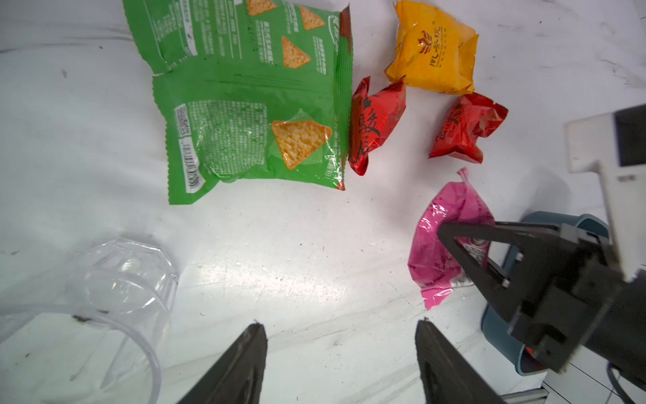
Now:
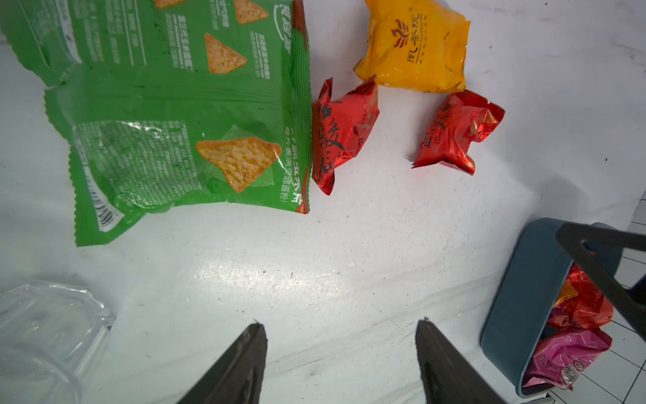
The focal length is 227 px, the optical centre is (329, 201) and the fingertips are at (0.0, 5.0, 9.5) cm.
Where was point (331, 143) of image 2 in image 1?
[369, 129]
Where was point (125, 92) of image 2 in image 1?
[227, 78]
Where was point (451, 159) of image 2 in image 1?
[463, 149]
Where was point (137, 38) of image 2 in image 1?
[236, 38]
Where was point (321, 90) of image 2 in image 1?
[358, 87]
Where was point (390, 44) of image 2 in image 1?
[416, 50]
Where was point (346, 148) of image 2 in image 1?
[381, 134]
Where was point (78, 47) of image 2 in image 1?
[195, 43]
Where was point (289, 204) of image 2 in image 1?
[331, 181]
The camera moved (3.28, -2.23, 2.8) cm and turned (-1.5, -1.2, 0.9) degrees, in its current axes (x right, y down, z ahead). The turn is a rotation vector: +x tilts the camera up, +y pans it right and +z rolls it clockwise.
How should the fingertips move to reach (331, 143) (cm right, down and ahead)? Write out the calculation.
In image 1: (369, 129)
Lens distortion: small
With the camera's turn undone = (369, 129) rotated by (1.5, 1.2, -0.9) degrees = (373, 121)
Parallax in x = 373 - 331 = 42 px
Pixels from centre = 373 - 329 = 44 px
Depth = (focal length * move right - pixels from centre * move ahead) / parallax = (227 * 3.28 - 44 * 2.8) / 42 = (744.56 - 123.2) / 42 = 621.36 / 42 = 14.8 cm
Right of the camera: about 0.1 cm
Down from the camera: about -3.5 cm
From the fingertips = (right, down, depth) - fingertips = (0.1, -3.5, 14.8) - (0.0, 5.0, 9.5) = (0.1, -8.5, 5.3) cm
Would closing now pinch that exact spot? no
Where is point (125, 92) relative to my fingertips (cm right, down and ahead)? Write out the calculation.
In image 1: (227, 78)
Lens distortion: small
With the camera's turn undone = (227, 78) rotated by (1.5, 1.2, -0.9) degrees = (229, 73)
Parallax in x = 229 - 125 = 104 px
Pixels from centre = 229 - 329 = -100 px
Depth = (focal length * move right - pixels from centre * move ahead) / parallax = (227 * 3.28 - (-100) * 2.8) / 104 = (744.56 - (-280)) / 104 = 1024.56 / 104 = 9.9 cm
Right of the camera: about -9.0 cm
Down from the camera: about -4.4 cm
From the fingertips = (right, down, depth) - fingertips = (-9.0, -4.4, 9.9) - (0.0, 5.0, 9.5) = (-9.0, -9.4, 0.4) cm
Would closing now pinch that exact spot? no
